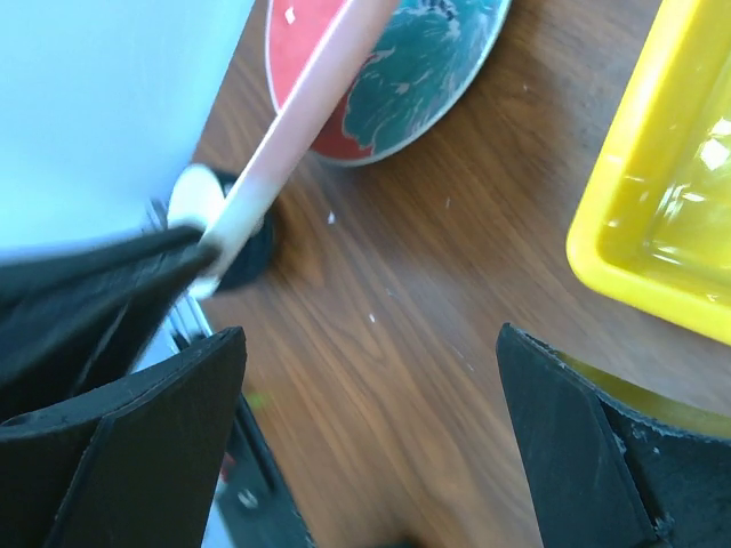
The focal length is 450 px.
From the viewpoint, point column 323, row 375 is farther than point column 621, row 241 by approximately 18.9 cm.
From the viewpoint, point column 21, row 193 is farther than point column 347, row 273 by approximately 11.9 cm.
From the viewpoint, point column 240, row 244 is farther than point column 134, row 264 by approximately 2.5 cm.
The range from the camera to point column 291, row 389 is 40.7 cm.
